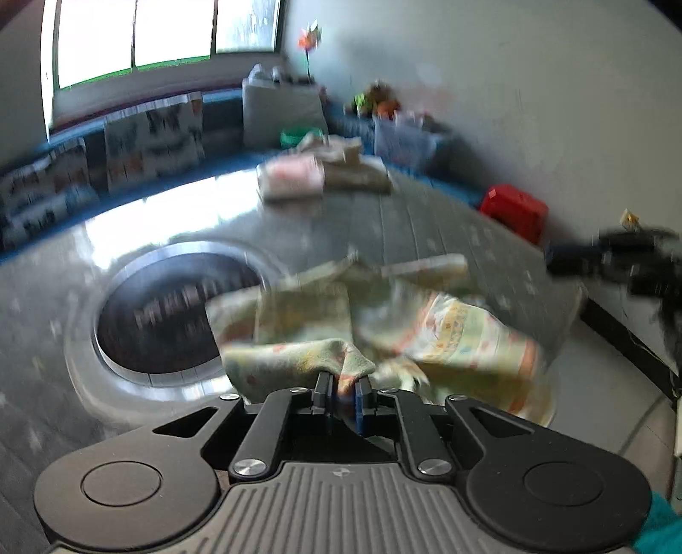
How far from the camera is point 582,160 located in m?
1.119

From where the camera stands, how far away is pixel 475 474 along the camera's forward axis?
0.180ft

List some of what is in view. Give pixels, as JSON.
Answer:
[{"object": "patterned cloth", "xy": [447, 332]}]

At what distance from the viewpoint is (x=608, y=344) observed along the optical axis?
1322 mm

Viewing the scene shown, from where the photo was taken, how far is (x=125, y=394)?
0.247 m

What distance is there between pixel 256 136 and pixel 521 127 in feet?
5.134

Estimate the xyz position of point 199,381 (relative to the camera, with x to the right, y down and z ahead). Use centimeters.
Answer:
(-13.9, 7.9, 27.6)

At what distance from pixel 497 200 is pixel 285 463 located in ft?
5.030

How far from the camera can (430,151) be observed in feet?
5.040

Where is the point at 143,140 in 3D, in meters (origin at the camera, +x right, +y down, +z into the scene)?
(-1.103, -0.878, 1.327)

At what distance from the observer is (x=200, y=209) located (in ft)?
1.740

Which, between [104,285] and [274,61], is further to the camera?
[274,61]

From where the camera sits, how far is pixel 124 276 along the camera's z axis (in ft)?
1.237

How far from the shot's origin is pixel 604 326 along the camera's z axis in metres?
1.332

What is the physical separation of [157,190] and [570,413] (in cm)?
215.0

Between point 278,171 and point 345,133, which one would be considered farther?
point 345,133

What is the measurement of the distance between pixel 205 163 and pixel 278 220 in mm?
1432

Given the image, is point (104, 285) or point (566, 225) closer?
point (104, 285)
